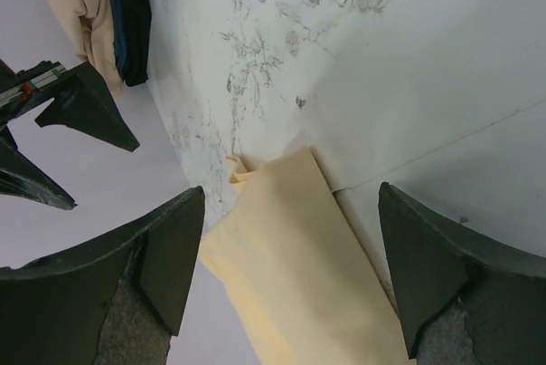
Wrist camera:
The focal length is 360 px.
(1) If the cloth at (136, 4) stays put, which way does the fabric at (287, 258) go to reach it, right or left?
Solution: left
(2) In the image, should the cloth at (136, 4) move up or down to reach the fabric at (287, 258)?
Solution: down
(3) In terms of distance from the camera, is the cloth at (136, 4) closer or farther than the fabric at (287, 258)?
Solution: farther
